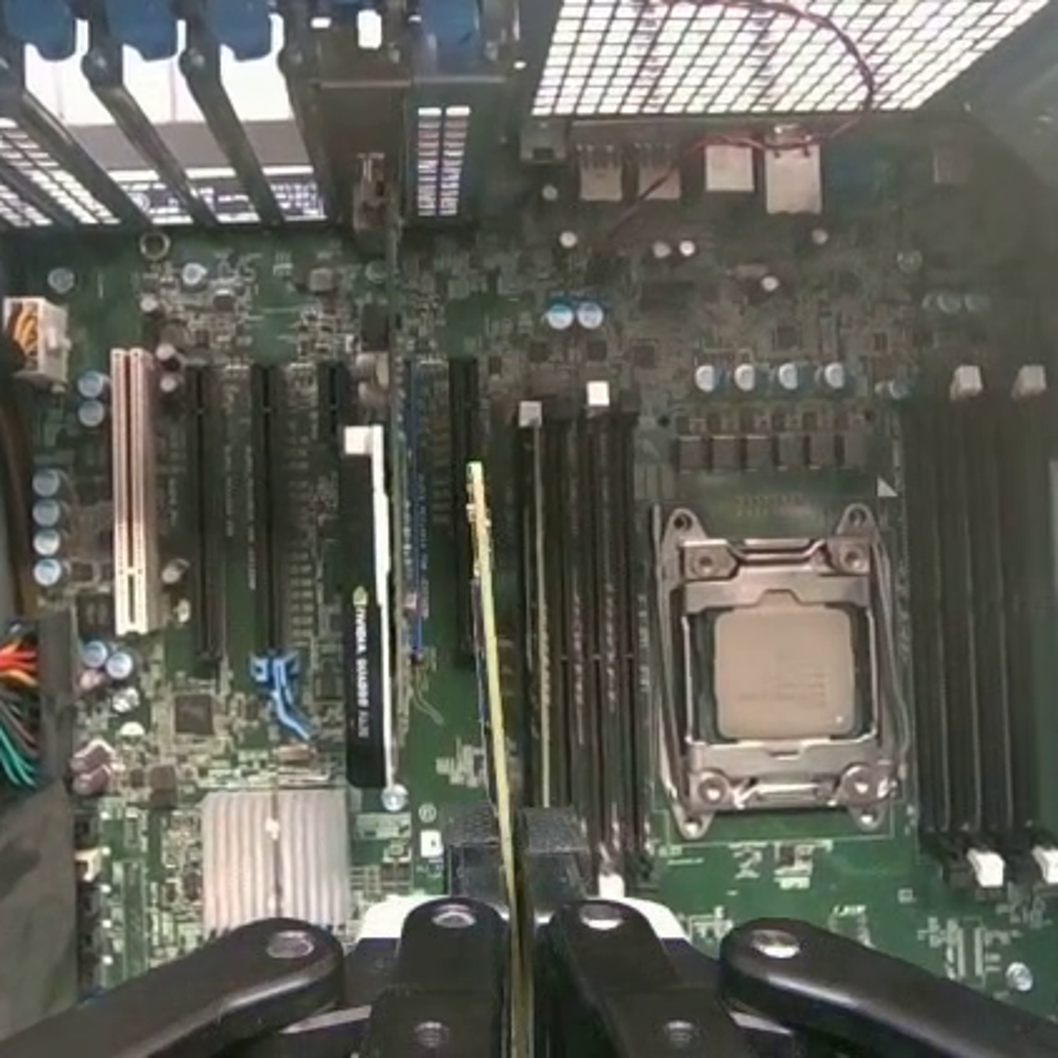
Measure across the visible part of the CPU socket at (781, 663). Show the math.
Real span ≈ 8.3 cm
Edge pixels: (778, 539), (785, 808)
Span in pixels = sqrt((785 - 778)^2 + (808 - 539)^2) = 269 px
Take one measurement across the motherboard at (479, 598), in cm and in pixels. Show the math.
Real span ≈ 30.3 cm
Edge pixels: (77, 617), (1039, 573)
Span in pixels = sqrt((1039 - 77)^2 + (617 - 573)^2) = 963 px
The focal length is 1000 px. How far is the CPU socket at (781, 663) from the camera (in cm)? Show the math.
Depth = focal length * real span / span in pixels = 1000 * 8.3 / 269 = 30.9 cm
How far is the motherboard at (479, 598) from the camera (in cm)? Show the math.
Depth = focal length * real span / span in pixels = 1000 * 30.3 / 963 = 31.5 cm
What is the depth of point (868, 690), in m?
0.309
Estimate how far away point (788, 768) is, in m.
0.306
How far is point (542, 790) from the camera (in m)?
0.304
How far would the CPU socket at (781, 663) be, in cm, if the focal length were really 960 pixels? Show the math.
Depth = focal length * real span / span in pixels = 960 * 8.3 / 269 = 29.6 cm
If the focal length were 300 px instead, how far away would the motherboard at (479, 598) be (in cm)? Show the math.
Depth = focal length * real span / span in pixels = 300 * 30.3 / 963 = 9.4 cm
